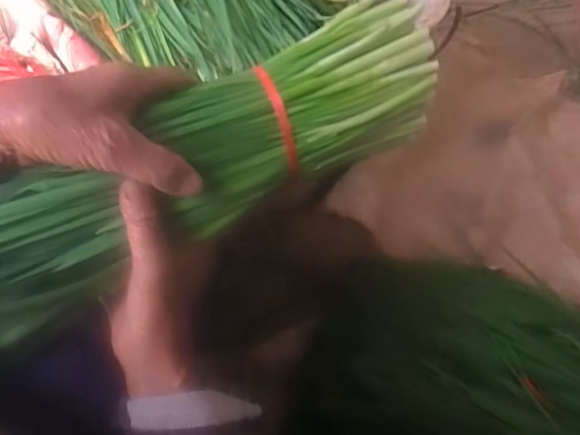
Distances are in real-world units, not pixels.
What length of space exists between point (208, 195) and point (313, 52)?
4.34 inches

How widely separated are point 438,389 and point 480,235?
40.4cm

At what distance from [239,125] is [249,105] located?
1.3 cm

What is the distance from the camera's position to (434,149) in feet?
3.429

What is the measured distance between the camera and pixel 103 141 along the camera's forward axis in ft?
0.894

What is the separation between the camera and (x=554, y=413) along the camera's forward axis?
2.227ft

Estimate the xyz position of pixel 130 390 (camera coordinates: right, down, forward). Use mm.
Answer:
(-106, 114, 313)

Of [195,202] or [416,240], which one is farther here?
[416,240]

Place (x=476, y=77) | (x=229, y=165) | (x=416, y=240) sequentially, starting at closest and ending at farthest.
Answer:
(x=229, y=165)
(x=416, y=240)
(x=476, y=77)

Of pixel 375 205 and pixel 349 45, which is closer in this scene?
pixel 349 45

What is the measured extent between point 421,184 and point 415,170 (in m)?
0.028

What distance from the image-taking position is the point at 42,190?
289 millimetres

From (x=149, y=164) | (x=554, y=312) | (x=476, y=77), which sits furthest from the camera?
(x=476, y=77)

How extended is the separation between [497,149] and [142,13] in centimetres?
74.6

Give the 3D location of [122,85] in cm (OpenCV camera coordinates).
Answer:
(-9.8, -7.6, 29.1)

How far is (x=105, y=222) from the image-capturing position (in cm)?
31.0

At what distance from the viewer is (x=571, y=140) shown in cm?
117.5

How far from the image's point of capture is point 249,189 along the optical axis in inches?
13.31

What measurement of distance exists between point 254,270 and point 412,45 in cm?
66.6

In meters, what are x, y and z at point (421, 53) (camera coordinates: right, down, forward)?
(0.077, -0.099, 0.345)

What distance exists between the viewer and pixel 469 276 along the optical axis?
2.742 ft

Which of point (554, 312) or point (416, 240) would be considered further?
point (416, 240)

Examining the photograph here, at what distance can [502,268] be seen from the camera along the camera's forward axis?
3.203 feet
